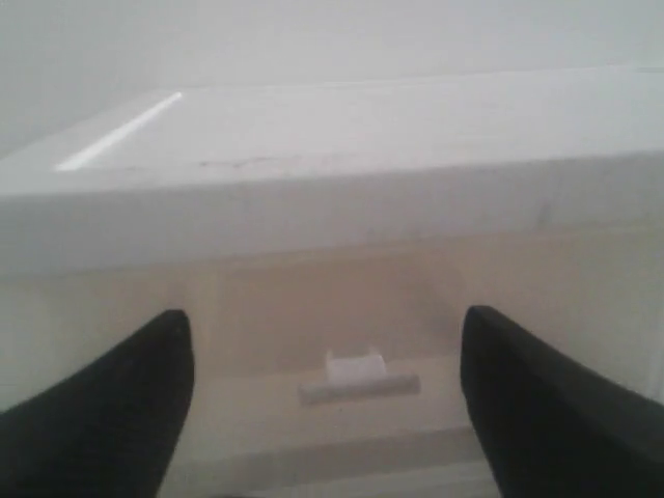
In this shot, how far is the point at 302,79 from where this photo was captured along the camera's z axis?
338 millimetres

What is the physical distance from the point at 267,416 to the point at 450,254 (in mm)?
70

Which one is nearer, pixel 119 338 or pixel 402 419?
pixel 119 338

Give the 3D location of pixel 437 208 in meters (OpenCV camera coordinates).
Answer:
(0.023, -0.004, 0.110)

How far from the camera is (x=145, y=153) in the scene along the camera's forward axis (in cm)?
14.4

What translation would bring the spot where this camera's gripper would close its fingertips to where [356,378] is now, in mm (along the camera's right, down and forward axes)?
(6, 11, 25)

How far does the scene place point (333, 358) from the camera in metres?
0.141

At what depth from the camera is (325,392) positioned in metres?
0.146

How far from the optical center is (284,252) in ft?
0.361

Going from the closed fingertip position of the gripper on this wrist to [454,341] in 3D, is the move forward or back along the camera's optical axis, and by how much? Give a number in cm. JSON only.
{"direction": "forward", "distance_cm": 2.4}

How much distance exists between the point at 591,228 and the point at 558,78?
8.18 inches

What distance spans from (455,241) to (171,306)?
7.1cm

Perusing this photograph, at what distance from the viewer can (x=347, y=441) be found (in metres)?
0.151

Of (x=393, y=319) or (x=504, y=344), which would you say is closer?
(x=504, y=344)

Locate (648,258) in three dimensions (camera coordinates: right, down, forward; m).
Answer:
(0.082, 0.008, 0.133)

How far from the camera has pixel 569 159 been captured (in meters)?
0.112

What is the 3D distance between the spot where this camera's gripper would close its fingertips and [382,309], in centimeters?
2.2

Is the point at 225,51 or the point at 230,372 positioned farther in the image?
the point at 225,51

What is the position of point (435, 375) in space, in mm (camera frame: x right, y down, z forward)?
(30, 43, 147)

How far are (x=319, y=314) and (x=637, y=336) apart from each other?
0.302ft

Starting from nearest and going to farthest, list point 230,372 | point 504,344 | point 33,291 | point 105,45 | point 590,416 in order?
point 590,416
point 504,344
point 33,291
point 230,372
point 105,45

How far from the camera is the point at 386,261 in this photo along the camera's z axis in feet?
0.412

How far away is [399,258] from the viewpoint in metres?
0.126

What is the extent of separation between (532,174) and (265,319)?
0.242 feet

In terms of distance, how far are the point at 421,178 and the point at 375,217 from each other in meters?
0.013

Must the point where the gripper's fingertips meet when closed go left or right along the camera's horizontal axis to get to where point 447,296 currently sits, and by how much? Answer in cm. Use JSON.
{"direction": "right", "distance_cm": 2.9}

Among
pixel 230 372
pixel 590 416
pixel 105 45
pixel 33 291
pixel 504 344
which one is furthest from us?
pixel 105 45
